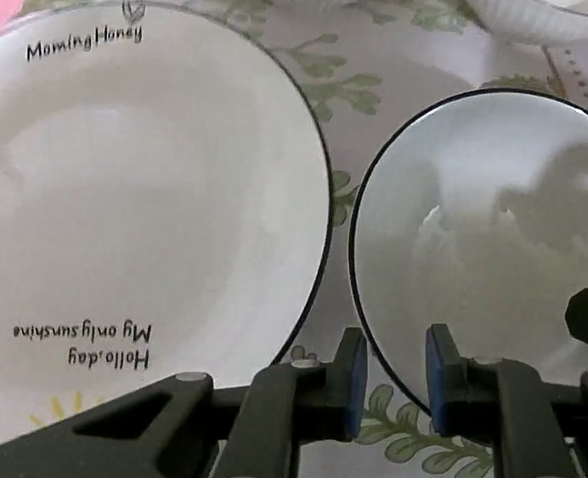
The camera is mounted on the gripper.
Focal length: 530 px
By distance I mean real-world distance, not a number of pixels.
Q1. The spot at pixel [428, 62] to the spot at pixel [230, 279], how far? A rough figure will do. Tell me briefly.
A1. It comes to 0.18 m.

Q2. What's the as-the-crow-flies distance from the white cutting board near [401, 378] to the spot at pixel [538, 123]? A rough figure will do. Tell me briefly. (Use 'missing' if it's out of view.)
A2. missing

Q3. What's the range from the camera to the spot at pixel [350, 460]? A rough figure will do. Tell me briefly.
A3. Depth: 0.19 m.

Q4. Estimate depth: the large white plate near [90, 218]. A rough figure will do. Tell me briefly. (Use 'missing' if it's out of view.)
A4. About 0.20 m.

Q5. What's the distance from my viewpoint to the floral cloth near [457, 77]? A rough figure will do. Tell me briefly. (Use 'missing' if it's out of view.)
A5. Roughly 0.28 m from the viewpoint.

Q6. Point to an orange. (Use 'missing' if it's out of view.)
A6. missing

